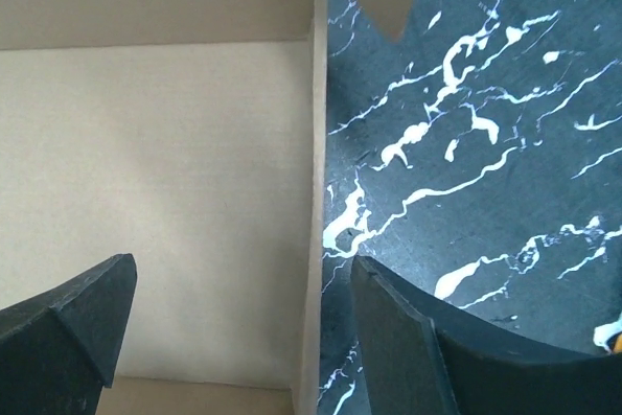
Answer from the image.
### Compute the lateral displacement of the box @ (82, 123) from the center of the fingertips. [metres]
0.092 m left

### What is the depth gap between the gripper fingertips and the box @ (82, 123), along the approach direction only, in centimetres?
11.9 cm

